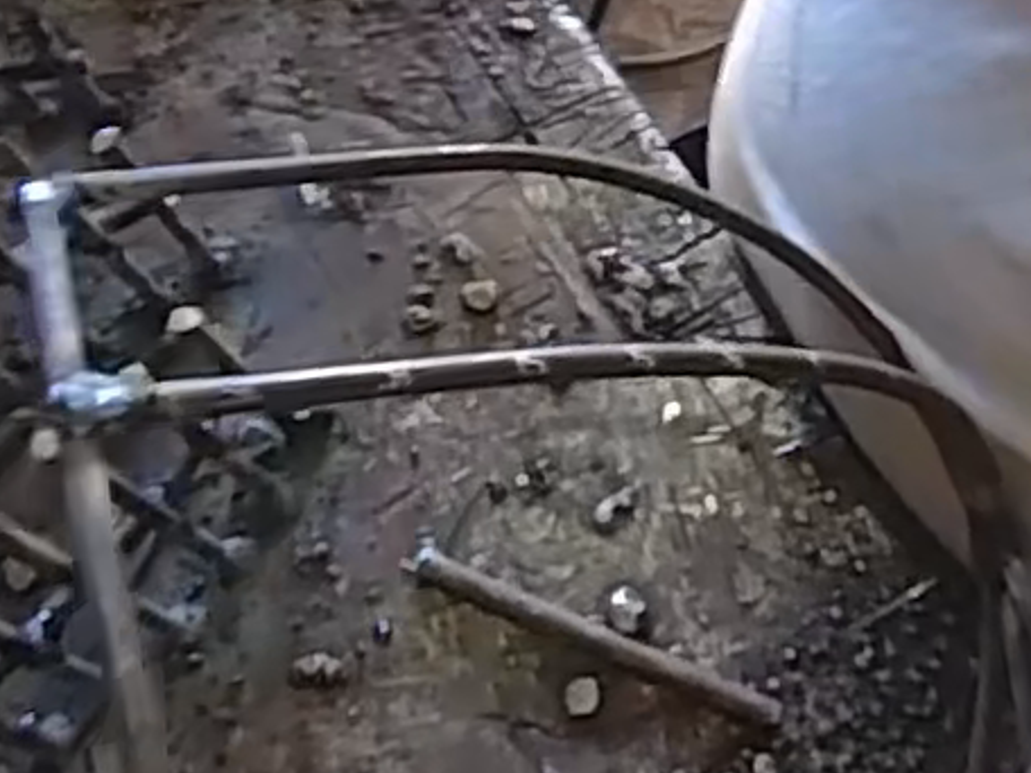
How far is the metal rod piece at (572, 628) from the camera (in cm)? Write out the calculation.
Edges: (412, 560), (781, 723)
Real size ≈ 9.3 cm
Size in the image = √((781 − 412)² + (723 − 560)²) = 403 px
Focal length ≈ 1450 px
Distance = focal length × real size ÷ size in the image = 1450 × 9.3 ÷ 403 = 33.5 cm
